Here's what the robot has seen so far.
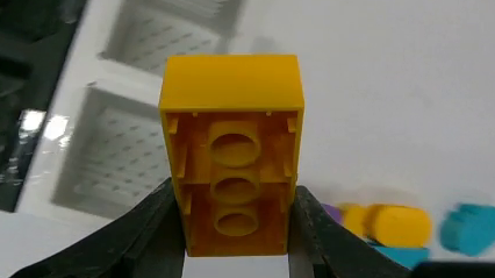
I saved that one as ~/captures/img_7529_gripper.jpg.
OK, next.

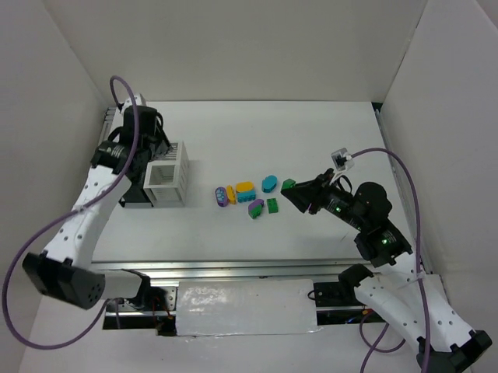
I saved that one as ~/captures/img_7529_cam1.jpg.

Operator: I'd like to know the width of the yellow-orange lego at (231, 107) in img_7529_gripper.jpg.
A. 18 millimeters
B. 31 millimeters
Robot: B. 31 millimeters
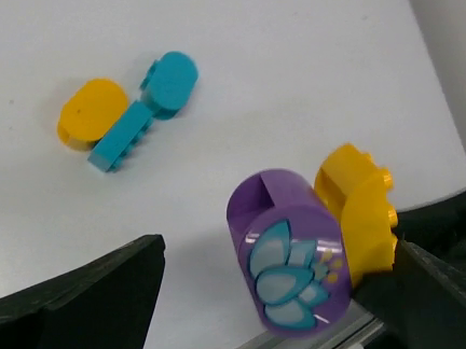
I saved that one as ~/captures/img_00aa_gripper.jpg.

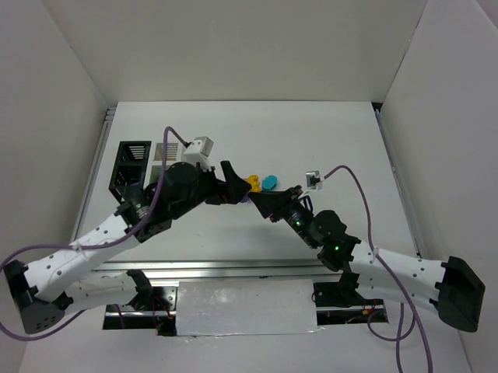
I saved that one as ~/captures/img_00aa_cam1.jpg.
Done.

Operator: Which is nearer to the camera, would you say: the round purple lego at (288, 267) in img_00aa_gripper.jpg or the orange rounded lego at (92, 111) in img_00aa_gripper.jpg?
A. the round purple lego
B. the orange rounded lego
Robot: A. the round purple lego
